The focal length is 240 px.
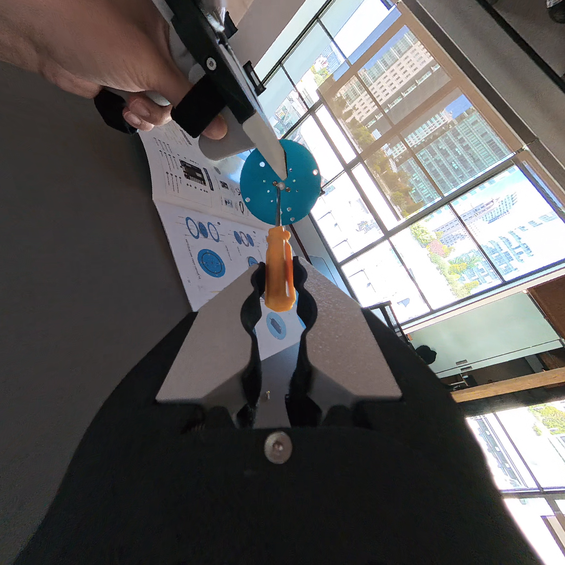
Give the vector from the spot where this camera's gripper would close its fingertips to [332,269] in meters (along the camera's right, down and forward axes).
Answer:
(0.140, -0.023, 0.506)

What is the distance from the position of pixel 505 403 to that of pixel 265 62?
5.987 meters

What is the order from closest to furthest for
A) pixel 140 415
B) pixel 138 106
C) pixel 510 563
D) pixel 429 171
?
pixel 510 563, pixel 140 415, pixel 138 106, pixel 429 171

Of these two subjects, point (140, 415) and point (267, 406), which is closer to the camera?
point (140, 415)

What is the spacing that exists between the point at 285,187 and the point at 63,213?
0.610 feet

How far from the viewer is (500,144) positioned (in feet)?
8.823

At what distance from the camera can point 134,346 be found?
0.590ft

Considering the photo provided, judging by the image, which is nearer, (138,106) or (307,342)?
(307,342)

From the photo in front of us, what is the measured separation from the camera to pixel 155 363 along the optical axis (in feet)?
0.240

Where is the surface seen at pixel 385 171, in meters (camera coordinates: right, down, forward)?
(1.463, -1.580, 3.372)

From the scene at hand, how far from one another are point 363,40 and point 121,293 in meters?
4.961

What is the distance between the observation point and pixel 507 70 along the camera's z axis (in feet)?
7.989

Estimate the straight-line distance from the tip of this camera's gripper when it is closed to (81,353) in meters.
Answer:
0.142

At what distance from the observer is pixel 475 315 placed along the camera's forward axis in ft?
8.691

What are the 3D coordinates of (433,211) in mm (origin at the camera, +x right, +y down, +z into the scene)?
(1957, -920, 3082)

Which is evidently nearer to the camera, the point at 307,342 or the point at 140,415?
the point at 140,415

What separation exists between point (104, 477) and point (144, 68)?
0.210 metres

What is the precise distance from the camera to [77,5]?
12.9cm

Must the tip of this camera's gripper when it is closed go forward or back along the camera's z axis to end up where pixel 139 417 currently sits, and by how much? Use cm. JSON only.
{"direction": "back", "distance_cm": 9.4}

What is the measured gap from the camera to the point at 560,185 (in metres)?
2.279

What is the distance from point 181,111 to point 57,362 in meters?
0.183

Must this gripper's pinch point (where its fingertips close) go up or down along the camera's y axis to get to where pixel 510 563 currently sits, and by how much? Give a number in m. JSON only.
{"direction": "down", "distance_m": 0.058}

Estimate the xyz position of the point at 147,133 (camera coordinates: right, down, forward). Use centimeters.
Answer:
(-16.9, -18.6, 29.6)

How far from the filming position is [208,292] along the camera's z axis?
0.263m

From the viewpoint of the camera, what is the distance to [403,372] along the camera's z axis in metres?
0.070

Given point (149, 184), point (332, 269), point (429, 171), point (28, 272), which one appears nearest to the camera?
point (28, 272)

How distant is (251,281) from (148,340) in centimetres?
12.9
